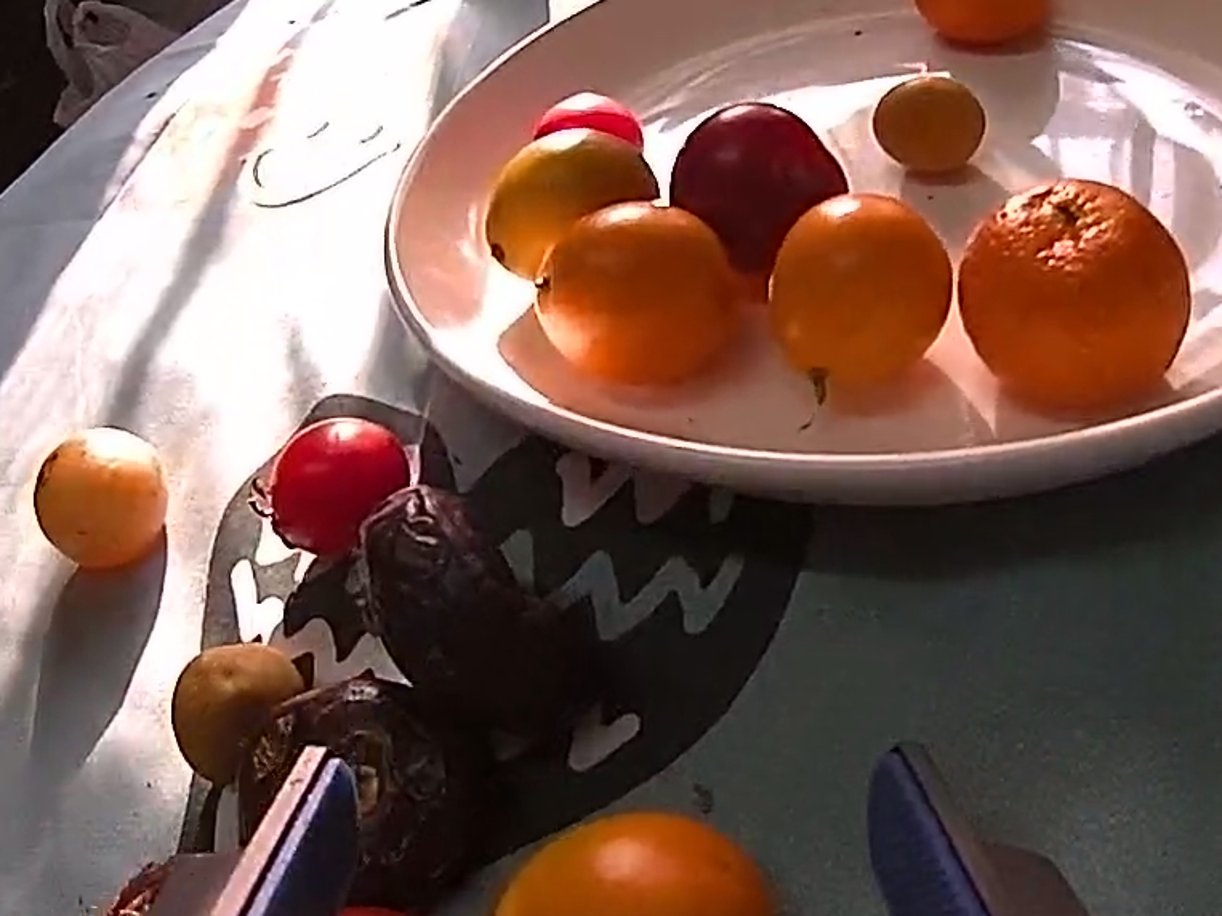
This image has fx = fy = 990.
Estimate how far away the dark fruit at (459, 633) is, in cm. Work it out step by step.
Physical span ≈ 2.4 cm
Edges: (408, 680), (520, 579)
Span in the image = sqrt((520 - 408)^2 + (680 - 579)^2) = 151 px
Depth = focal length * physical span / span in the image = 990 * 2.4 / 151 = 15.7 cm
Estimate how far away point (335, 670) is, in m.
0.20
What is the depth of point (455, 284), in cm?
23.0
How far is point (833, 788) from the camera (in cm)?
15.0
